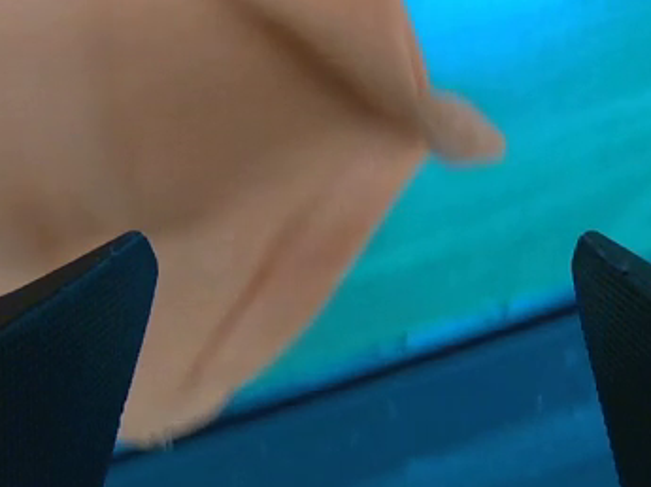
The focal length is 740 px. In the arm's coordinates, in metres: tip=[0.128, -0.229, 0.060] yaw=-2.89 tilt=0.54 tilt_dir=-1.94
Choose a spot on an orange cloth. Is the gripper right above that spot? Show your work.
Orange cloth: at (93, 2)
Where the gripper would land: (306, 160)
Gap right in the image ≈ -0.045 m
Gap up in the image ≈ 0.043 m
Image right, in the arm's axes = (cos(yaw), sin(yaw)) = (cos(-2.89), sin(-2.89)) = (-0.969, -0.249)
Image up, in the arm's axes = (-sin(yaw), cos(yaw)) = (0.249, -0.969)
Move = gap right × image right + gap up × image up = -0.045 × (-0.969, -0.249) + 0.043 × (0.249, -0.969) = (0.054, -0.030) m
New position = tip + move = (0.128, -0.229) + (0.054, -0.030) = (0.182, -0.259) m
Distance to move = √(0.054² + (-0.030)²) = 0.062 m
Lined up (within 0.02 m)? 0.062 ≥ 0.02, so no
